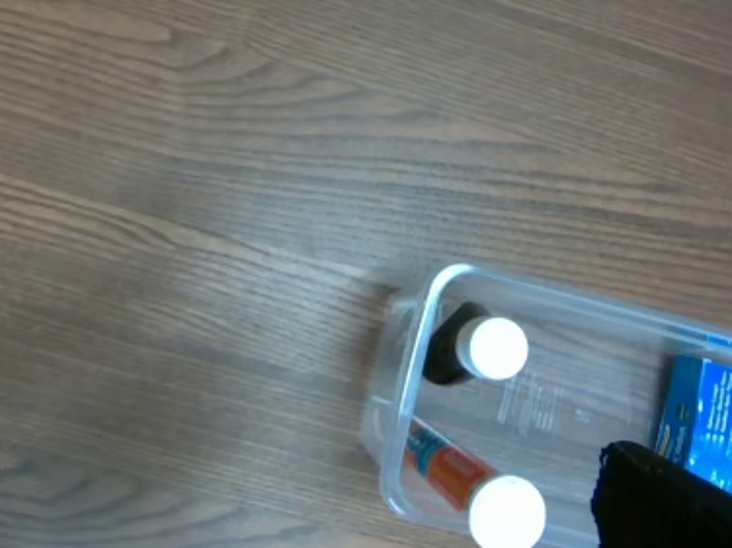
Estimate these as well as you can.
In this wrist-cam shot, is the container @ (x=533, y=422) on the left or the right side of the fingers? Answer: right
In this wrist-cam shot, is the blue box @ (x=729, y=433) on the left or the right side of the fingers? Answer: right
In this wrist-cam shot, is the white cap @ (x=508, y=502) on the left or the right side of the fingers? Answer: right
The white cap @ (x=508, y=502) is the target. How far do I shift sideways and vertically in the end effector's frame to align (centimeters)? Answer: right: 9.4, down: 14.8
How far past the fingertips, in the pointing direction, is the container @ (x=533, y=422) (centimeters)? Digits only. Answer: 25.7
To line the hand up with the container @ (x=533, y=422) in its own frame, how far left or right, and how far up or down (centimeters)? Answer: right: 16.2, down: 22.3
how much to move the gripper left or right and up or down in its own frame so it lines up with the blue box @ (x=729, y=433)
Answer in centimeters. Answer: right: 27.9, down: 21.4
